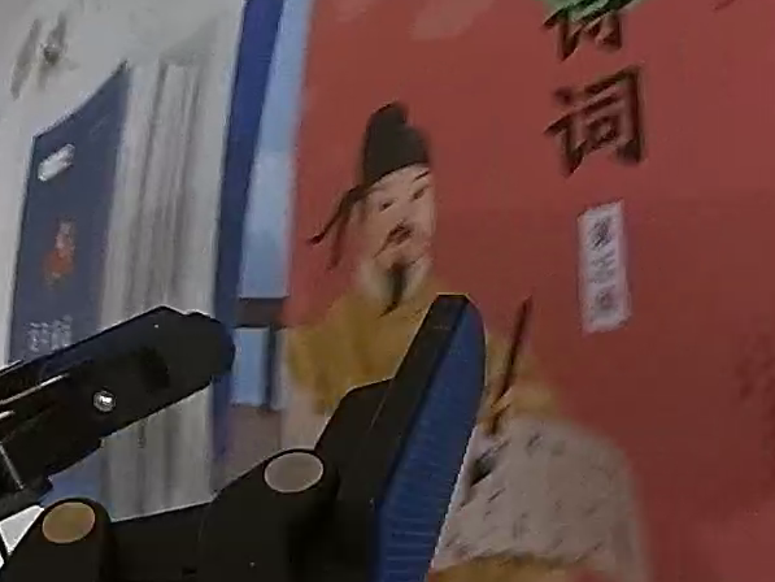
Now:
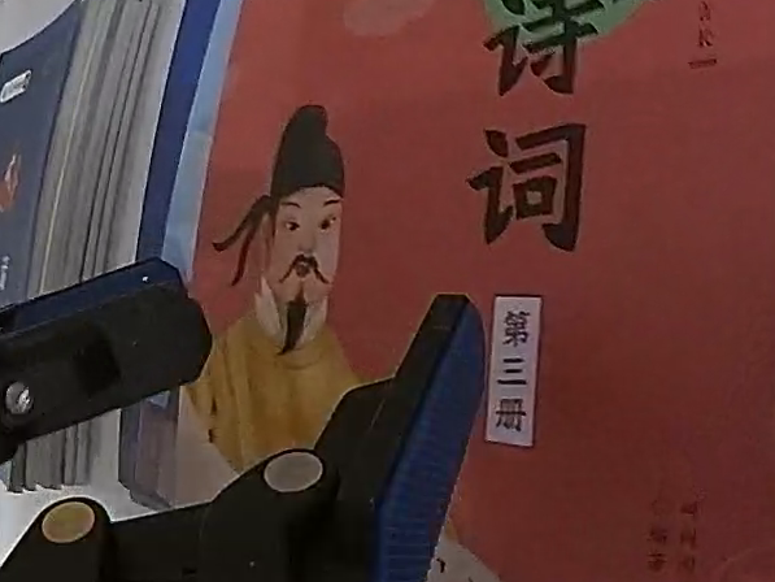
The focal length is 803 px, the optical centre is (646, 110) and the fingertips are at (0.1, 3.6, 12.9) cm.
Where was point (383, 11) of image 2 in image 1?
[447, 16]
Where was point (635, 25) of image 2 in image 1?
out of view
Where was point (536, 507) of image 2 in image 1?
[639, 372]
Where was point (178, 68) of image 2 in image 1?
[239, 108]
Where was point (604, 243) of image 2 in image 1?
[665, 154]
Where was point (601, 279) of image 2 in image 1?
[668, 182]
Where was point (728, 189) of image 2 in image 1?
[760, 99]
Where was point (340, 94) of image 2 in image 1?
[418, 88]
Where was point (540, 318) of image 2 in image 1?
[623, 219]
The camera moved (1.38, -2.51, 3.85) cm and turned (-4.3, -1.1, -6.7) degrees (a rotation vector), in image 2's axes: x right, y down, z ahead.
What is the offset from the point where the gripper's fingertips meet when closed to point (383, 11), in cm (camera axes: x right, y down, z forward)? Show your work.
Match in image 1: (447, 16)
Lens distortion: small
With the camera's turn undone = (447, 16) rotated by (4.3, 1.1, 6.7) degrees = (477, -67)
Disparity in x = 477 - 383 = 94 px
Pixels from centre = 477 - 646 = -169 px
Depth = (focal length * move right - pixels from centre * move ahead) / disparity = (803 * 1.38 - (-169) * 3.85) / 94 = (1108.14 - (-650.65)) / 94 = 1758.79 / 94 = 18.7 cm
Right of the camera: about -6.4 cm
Down from the camera: about -2.4 cm
Offset = (right, down, depth) - fingertips = (-6.4, -2.4, 18.7) - (0.1, 3.6, 12.9) = (-6.5, -6.0, 5.8) cm
Between the fingers? no
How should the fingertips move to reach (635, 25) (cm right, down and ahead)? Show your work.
Match in image 1: out of view, so can't triangulate
Estimated depth: about 14.6 cm
Right of the camera = (x - centre x) * depth / focal length = (635 - 646) * 14.6 / 803 = -0.2 cm
Down from the camera = (y - centre y) * depth / focal length = (25 - 110) * 14.6 / 803 = -1.5 cm
Offset = (right, down, depth) - fingertips = (-0.2, -1.5, 14.6) - (0.1, 3.6, 12.9) = (-0.3, -5.1, 1.7) cm
Between the fingers? no
